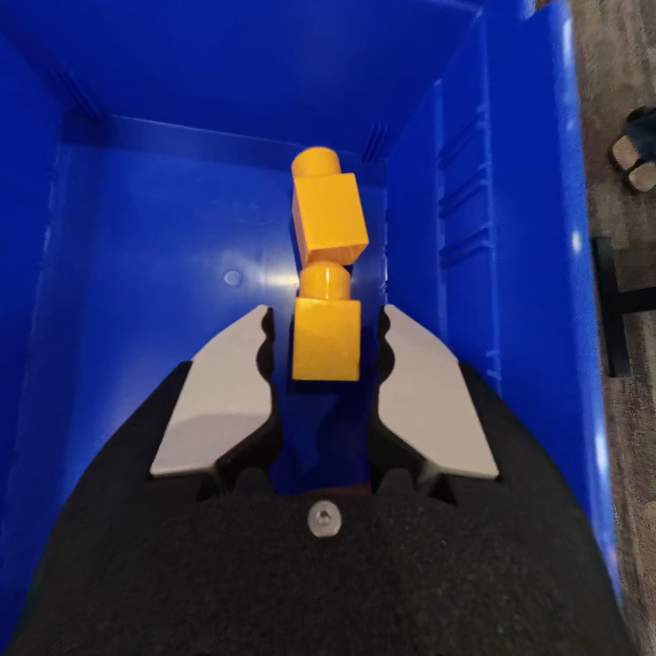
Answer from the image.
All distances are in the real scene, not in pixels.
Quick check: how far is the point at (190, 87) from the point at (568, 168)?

Taking depth into account, the point at (190, 87) and the point at (568, 168) are 0.167 m apart.

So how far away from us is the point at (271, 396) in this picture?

The distance between the lens and the point at (271, 396) is 0.078 m.

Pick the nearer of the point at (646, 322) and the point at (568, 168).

Between the point at (646, 322) and the point at (568, 168), the one more in the foreground is the point at (568, 168).

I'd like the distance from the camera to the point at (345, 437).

In this image, the depth of the point at (345, 437) is roughly 0.159 m.

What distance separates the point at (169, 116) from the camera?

The estimated depth of the point at (169, 116) from the camera is 0.153 m.

